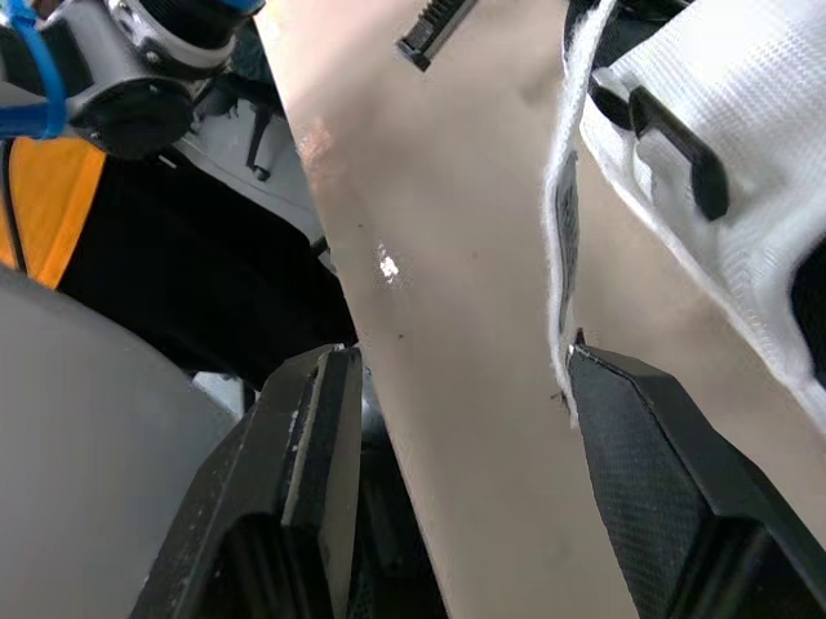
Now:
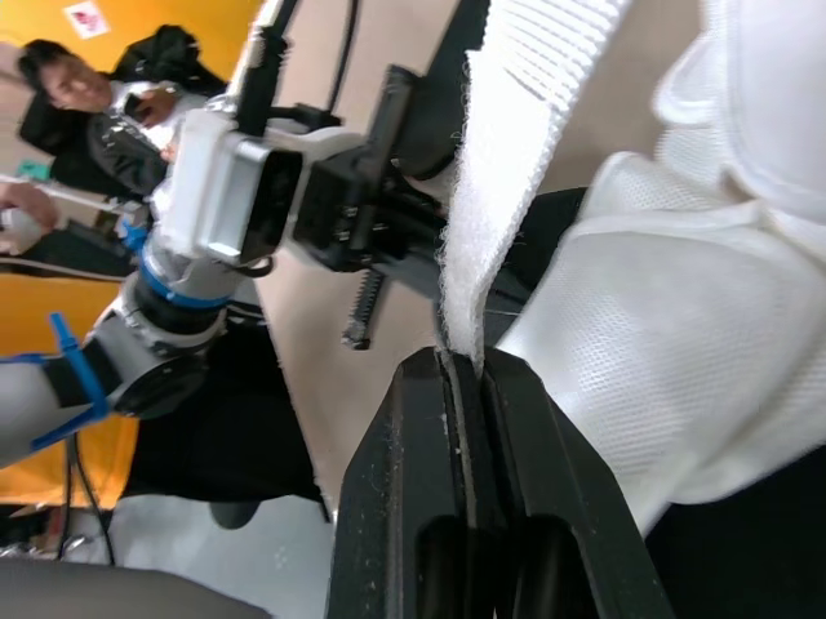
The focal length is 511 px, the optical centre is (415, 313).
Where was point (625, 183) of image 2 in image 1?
out of view
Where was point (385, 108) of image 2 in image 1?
out of view
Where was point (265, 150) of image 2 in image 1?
out of view
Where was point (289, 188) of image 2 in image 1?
out of view
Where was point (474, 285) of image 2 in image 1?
moved
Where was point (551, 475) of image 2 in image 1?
on the gripper
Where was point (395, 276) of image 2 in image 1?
out of view
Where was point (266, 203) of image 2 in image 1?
out of view
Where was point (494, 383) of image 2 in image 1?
on the gripper
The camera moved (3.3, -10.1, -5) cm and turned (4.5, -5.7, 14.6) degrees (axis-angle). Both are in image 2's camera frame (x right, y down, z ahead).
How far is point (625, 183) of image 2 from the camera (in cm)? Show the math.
In image 1: out of view, so can't triangulate
Depth by eye: about 18.2 cm
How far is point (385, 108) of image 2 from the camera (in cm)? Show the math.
In image 1: out of view, so can't triangulate
Depth by eye: about 19.9 cm
